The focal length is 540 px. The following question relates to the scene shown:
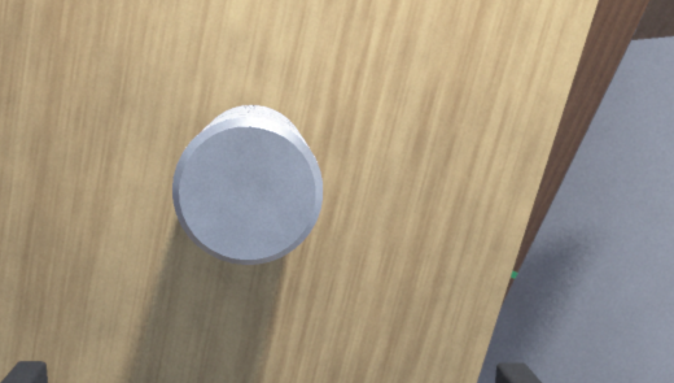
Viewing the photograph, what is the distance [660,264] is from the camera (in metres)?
0.709

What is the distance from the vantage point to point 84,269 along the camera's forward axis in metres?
0.364

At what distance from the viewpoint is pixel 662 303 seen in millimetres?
686

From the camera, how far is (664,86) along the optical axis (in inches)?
31.95

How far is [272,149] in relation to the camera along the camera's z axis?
0.255 m

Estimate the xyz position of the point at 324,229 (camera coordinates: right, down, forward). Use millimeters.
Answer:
(-10, 26, 382)

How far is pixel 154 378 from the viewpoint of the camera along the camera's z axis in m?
0.388

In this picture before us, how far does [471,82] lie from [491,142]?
43 millimetres

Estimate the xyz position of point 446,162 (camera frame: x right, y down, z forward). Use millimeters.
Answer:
(73, -20, 384)

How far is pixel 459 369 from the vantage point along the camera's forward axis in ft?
1.374

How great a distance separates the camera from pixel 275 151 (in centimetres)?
25.6

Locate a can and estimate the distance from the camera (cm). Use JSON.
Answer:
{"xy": [248, 187], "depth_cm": 25.8}
